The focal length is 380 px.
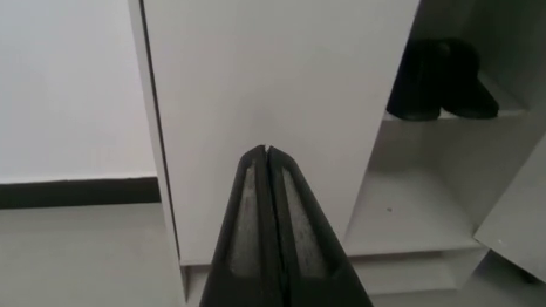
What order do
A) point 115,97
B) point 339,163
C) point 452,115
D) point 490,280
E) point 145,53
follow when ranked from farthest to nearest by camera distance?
point 490,280, point 115,97, point 452,115, point 339,163, point 145,53

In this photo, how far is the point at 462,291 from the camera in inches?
33.55

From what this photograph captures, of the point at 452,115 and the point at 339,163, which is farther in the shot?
the point at 452,115

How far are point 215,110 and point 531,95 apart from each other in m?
0.507

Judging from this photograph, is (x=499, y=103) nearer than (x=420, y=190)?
Yes

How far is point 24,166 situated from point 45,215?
132 mm

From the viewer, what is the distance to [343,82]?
45.1cm

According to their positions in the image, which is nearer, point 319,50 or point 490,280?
point 319,50

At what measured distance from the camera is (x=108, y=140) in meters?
0.805

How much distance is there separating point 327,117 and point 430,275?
1.808 ft

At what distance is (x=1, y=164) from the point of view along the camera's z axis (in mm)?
798

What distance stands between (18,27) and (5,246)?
48.4 centimetres

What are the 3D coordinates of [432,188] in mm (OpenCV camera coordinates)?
(334, 74, 838)

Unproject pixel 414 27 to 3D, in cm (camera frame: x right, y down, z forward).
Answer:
(26.7, -24.0, 77.6)

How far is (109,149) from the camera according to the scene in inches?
32.28

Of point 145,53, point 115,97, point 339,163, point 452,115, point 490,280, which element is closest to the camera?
point 145,53

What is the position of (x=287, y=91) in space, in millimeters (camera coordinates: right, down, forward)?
(15, -70, 444)

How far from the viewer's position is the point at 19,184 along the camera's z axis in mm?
829

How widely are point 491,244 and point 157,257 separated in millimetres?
656

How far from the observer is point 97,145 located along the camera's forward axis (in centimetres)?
80.8

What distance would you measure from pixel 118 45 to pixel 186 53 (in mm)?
366

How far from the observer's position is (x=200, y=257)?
1.981 feet

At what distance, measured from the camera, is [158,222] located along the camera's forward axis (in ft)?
2.891
